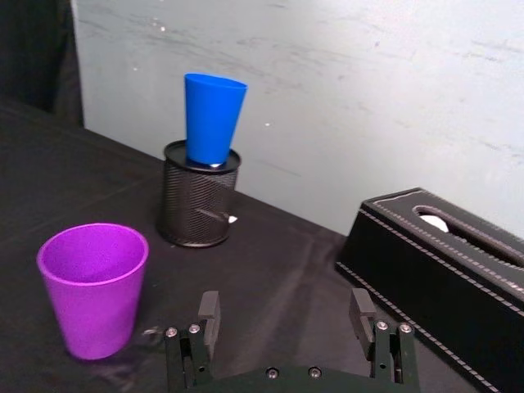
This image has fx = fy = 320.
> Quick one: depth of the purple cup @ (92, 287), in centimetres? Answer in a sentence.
Measured from the camera, the purple cup @ (92, 287) is 18.1 cm away.
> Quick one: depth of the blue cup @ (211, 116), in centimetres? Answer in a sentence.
Measured from the camera, the blue cup @ (211, 116) is 30.6 cm away.
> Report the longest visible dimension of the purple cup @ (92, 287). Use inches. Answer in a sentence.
Along its longest axis, the purple cup @ (92, 287) measures 3.7 in.
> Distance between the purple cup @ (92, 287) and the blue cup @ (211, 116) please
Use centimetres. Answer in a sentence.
The Euclidean distance from the purple cup @ (92, 287) to the blue cup @ (211, 116) measures 18.5 cm.
